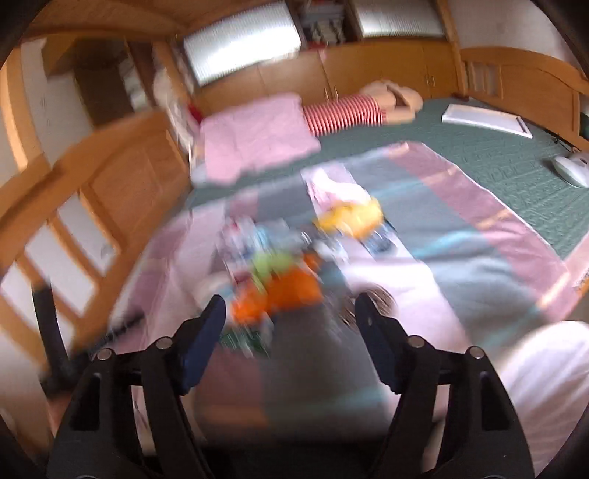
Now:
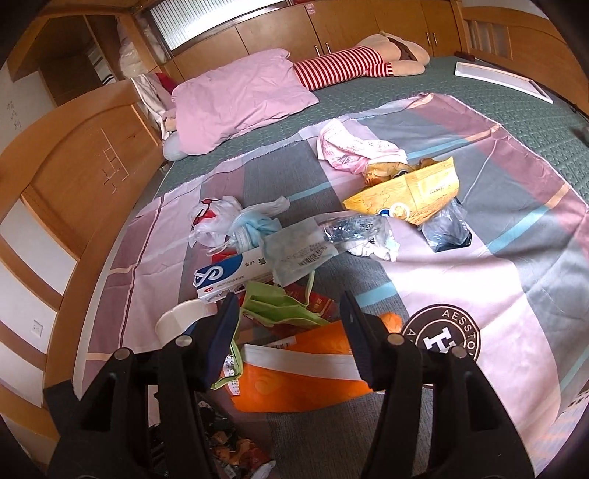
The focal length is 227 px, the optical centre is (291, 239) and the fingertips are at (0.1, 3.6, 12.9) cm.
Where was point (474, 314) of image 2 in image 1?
[393, 293]
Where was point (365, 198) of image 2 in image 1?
[327, 221]
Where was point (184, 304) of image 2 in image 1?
[215, 276]
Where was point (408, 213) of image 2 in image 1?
[351, 232]
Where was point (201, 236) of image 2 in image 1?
[226, 241]
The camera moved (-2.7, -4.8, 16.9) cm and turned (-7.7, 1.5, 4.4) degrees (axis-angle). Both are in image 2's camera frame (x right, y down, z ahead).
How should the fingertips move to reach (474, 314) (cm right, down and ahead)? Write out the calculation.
Same point in image 1: (393, 293)
Lens distortion: too large to triangulate
Estimated depth ≈ 15.3 cm
Right of the camera ≈ 17.2 cm
Down from the camera ≈ 7.1 cm
Offset = (right, down, depth) - fingertips = (17.2, 7.1, 15.3) - (0.1, 3.6, 12.9) = (17.1, 3.5, 2.4) cm
Between the fingers? no
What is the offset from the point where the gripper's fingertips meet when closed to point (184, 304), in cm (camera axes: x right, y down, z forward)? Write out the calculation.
Same point in image 1: (215, 276)
Lens distortion: noticeable, but triangulation still works here
Corrected for the turn = (215, 276) rotated by (7.7, -1.5, -4.4) degrees = (211, 251)
Shift in y = 251 - 304 = -53 px
Pixels from centre = 251 - 239 = 12 px
Depth = (focal length · move down - pixels from centre · move ahead) / shift = (227 · (-4.8) - 12 · 16.9) / (-53) = (-1089.6 - 202.8) / (-53) = -1292.4 / (-53) = 24.4 cm
Right of the camera ≈ -12.9 cm
Down from the camera ≈ 7.8 cm
Offset = (right, down, depth) - fingertips = (-12.9, 7.8, 24.4) - (0.1, 3.6, 12.9) = (-13.0, 4.2, 11.5) cm
Between the fingers? no
